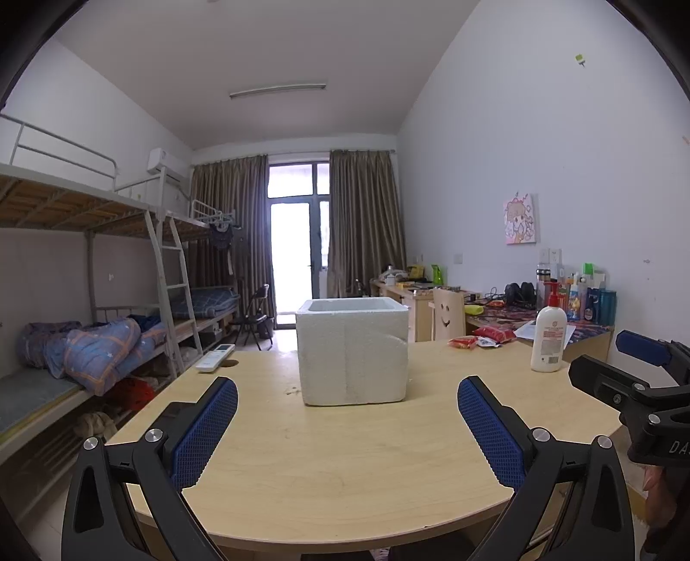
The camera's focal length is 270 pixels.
Relative to the camera, the round wooden table seen at (345, 465) sits at a depth of 27.4 centimeters.
Measured from the camera, point (268, 146) is 361.1 centimeters away.
In camera coordinates, the remote seen at (215, 357) has a depth of 60.8 centimeters.
Measured point to point, the white lotion bottle seen at (549, 340) and the white foam box seen at (354, 353) are 42.6 centimeters apart.
Measured from the camera, the white foam box seen at (354, 353) is 40.5 centimeters away.
From where the picture was taken, point (430, 131) is about 245.6 centimeters away.
